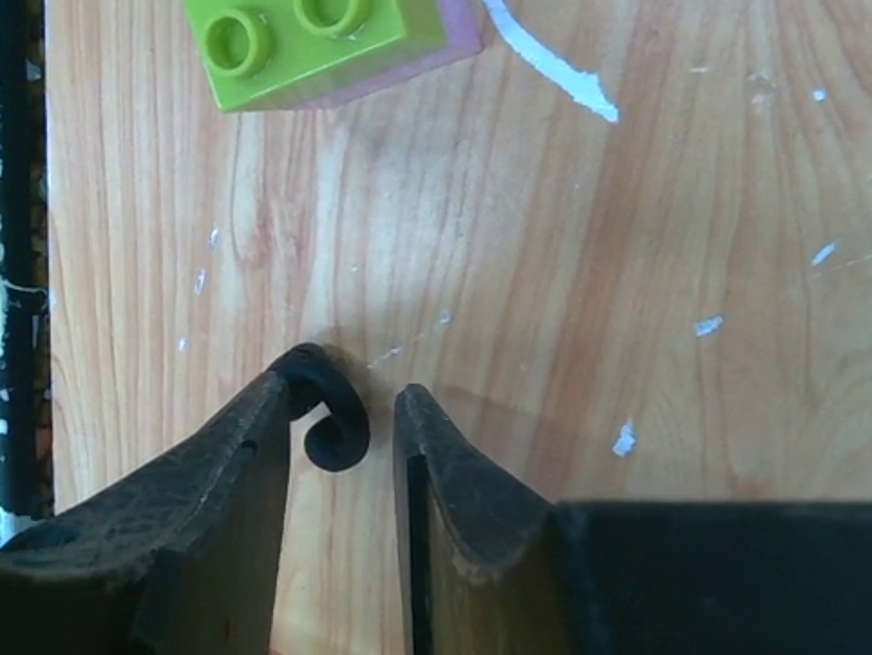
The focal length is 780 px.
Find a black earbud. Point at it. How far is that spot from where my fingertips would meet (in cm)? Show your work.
Where the fingertips would meet: pixel (339, 397), depth ≈ 14.9 cm
Black earbud: pixel (333, 440), depth ≈ 16.3 cm
Ahead = object depth − fingertip depth = 16.3 − 14.9 = 1.4 cm
Right of the fingertips ≈ -0.2 cm
Down from the fingertips ≈ 1.1 cm
Distance = √(ahead² + right² + down²) = √(1.4² + (-0.2)² + 1.1²) = 1.8 cm
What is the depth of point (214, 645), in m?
0.08
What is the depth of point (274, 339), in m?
0.17
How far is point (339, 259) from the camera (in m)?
0.16
